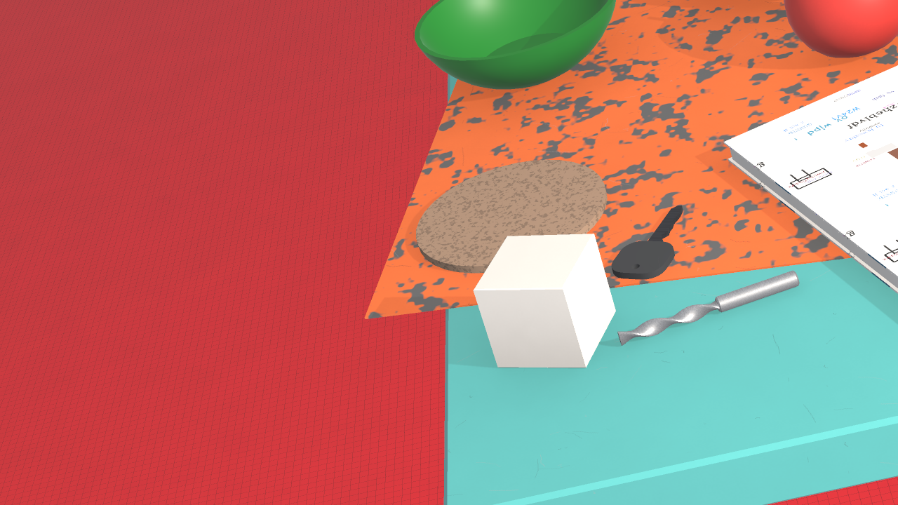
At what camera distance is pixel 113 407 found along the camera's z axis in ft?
7.45

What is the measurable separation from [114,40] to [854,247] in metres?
2.41

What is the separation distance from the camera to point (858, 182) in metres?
0.94

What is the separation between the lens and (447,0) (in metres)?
1.18

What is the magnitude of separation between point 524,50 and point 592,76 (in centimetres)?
5.2

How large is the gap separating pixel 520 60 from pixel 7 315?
1547 mm

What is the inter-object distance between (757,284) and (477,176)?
8.08 inches

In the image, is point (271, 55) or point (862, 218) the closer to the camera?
point (862, 218)

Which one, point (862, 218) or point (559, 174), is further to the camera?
point (559, 174)

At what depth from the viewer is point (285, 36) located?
3022 mm

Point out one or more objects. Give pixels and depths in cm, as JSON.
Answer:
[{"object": "bowl", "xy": [511, 34], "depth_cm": 118.5}, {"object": "block", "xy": [545, 301], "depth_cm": 87.9}]

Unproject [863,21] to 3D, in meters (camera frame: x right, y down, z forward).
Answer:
(0.205, -0.114, 1.028)

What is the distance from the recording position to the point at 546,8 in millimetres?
1184

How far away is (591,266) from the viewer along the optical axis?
0.90 meters

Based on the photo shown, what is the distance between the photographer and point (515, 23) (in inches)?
46.74

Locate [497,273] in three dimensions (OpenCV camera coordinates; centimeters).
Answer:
(2.1, 0.9, 89.6)

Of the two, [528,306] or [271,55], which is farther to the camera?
[271,55]

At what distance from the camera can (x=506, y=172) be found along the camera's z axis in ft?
3.45
